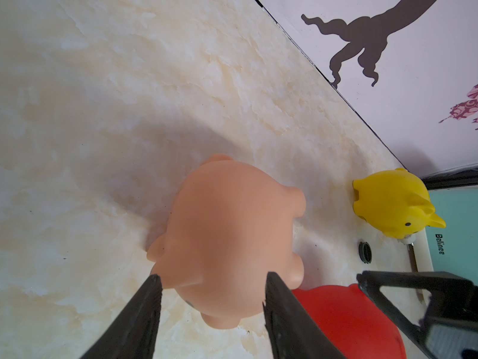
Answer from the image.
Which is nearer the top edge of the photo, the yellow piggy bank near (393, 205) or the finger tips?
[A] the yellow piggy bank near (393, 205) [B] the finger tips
A
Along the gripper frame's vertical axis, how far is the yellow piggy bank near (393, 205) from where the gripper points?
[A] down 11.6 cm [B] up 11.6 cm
A
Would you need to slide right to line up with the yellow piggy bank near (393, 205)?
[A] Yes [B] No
A
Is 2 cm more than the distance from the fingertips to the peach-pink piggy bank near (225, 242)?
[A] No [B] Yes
A
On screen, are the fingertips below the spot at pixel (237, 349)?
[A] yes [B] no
B
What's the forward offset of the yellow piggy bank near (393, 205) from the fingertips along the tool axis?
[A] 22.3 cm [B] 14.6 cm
A
